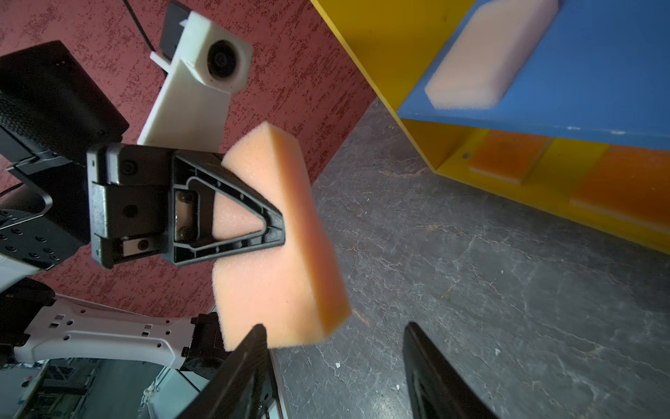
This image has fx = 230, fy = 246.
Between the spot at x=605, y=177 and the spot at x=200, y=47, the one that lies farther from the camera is the spot at x=605, y=177.
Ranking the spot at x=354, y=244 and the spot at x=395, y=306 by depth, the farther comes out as the spot at x=354, y=244.
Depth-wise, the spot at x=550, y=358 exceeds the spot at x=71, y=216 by 3 cm.
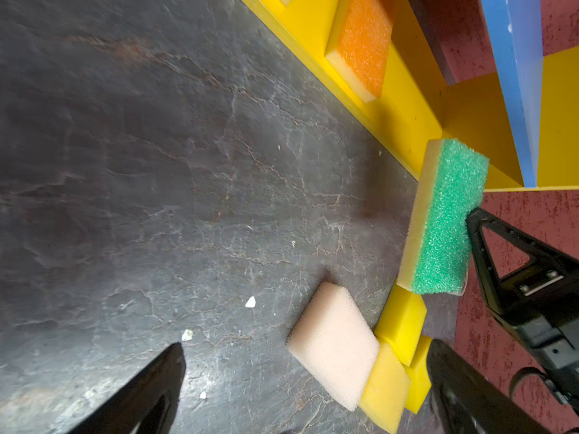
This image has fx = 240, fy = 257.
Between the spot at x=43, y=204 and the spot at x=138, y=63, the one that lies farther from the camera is the spot at x=138, y=63.
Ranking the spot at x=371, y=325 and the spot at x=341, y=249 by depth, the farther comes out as the spot at x=371, y=325.
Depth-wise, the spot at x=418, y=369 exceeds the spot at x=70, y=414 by 22 cm.
